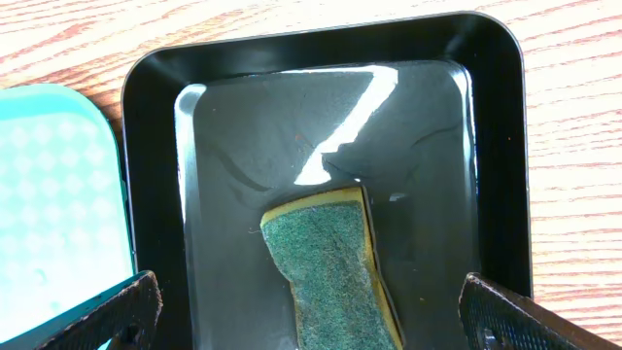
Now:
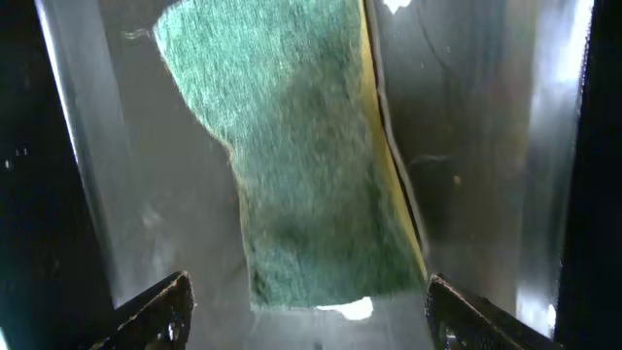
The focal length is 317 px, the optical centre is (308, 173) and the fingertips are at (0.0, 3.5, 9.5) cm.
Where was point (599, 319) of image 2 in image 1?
out of view
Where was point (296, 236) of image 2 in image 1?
[331, 337]
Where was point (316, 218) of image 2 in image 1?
[342, 327]
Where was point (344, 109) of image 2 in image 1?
[356, 266]
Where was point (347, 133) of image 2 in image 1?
[357, 279]
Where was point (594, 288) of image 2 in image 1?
out of view
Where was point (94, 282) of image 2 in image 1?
out of view
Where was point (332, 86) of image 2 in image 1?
[350, 256]
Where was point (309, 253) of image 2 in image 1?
[338, 346]
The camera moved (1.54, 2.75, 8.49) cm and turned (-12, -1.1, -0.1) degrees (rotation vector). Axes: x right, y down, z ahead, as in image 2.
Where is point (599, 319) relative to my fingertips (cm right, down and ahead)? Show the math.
Same point in image 1: out of view, so can't triangulate
Depth ≈ 9.9 cm
Right of the camera = (x − centre x) × depth / focal length = (599 − 308) × 9.9 / 317 = 9.1 cm
Down from the camera = (y − centre y) × depth / focal length = (319 − 173) × 9.9 / 317 = 4.6 cm
From the fingertips = (right, down, depth) − fingertips = (9.1, 4.6, 9.9) − (0.0, 3.5, 9.5) = (9.1, 1.1, 0.4) cm
Is that point where the fingertips would close? no
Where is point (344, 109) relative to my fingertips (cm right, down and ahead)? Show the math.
Same point in image 1: (356, 266)
Lens distortion: small
Without the rotation = (356, 266) rotated by (12, 1.1, 0.1) degrees = (360, 197)
Shift in y = 197 − 109 = 88 px
Pixels from centre = 197 − 173 = 24 px
Depth = (focal length × move down − pixels from centre × move ahead) / shift = (317 × 2.75 − 24 × 8.49) / 88 = (871.75 − 203.76) / 88 = 667.99 / 88 = 7.6 cm
Right of the camera = (x − centre x) × depth / focal length = (344 − 308) × 7.6 / 317 = 0.9 cm
Down from the camera = (y − centre y) × depth / focal length = (109 − 173) × 7.6 / 317 = -1.5 cm
From the fingertips = (right, down, depth) − fingertips = (0.9, -1.5, 7.6) − (0.0, 3.5, 9.5) = (0.9, -5.0, -1.9) cm
Is that point where the fingertips would close? no
